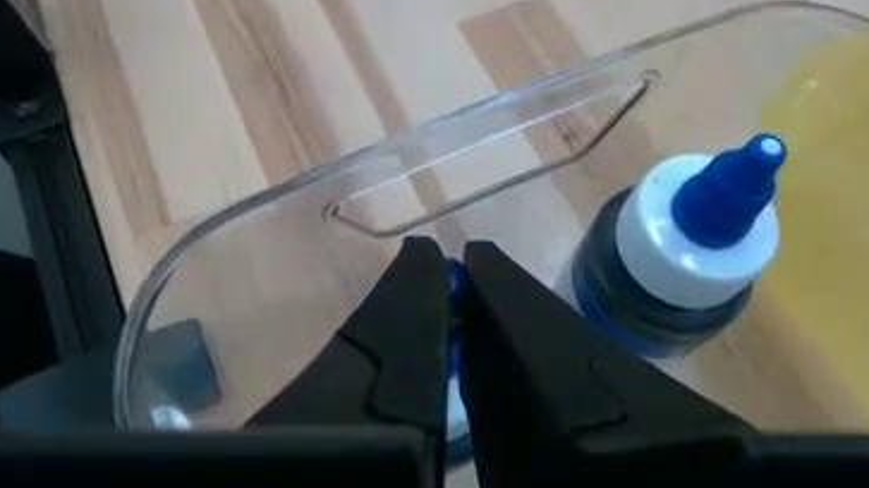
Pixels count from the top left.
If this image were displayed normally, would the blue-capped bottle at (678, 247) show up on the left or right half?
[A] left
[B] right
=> B
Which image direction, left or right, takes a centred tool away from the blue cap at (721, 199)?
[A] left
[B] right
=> A
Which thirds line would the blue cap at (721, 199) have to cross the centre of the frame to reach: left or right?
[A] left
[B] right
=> A
